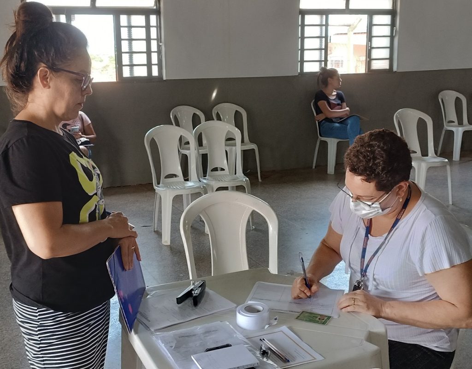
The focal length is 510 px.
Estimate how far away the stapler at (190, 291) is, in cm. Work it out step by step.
Opposite edges: (177, 304), (205, 281)
Real size: about 11.9 cm
Size in the image = sqrt((205 - 177)^2 + (304 - 281)^2) = 36 px
Distance from the camera = focal length * real size / size in the image = 510 * 11.9 / 36 = 168.6 cm
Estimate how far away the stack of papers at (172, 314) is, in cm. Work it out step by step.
Opposite edges: (137, 319), (221, 295)
Real size: about 27.3 cm
Size in the image = sqrt((221 - 137)^2 + (319 - 295)^2) = 87 px
Distance from the camera = focal length * real size / size in the image = 510 * 27.3 / 87 = 160.0 cm
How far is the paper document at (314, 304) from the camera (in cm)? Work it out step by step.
Opposite edges: (250, 292), (338, 302)
Real size: about 28.9 cm
Size in the image = sqrt((338 - 250)^2 + (302 - 292)^2) = 89 px
Distance from the camera = focal length * real size / size in the image = 510 * 28.9 / 89 = 165.6 cm
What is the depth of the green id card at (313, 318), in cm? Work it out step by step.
Opposite edges: (297, 314), (329, 321)
Real size: about 9.7 cm
Size in the image = sqrt((329 - 297)^2 + (321 - 314)^2) = 33 px
Distance from the camera = focal length * real size / size in the image = 510 * 9.7 / 33 = 149.9 cm
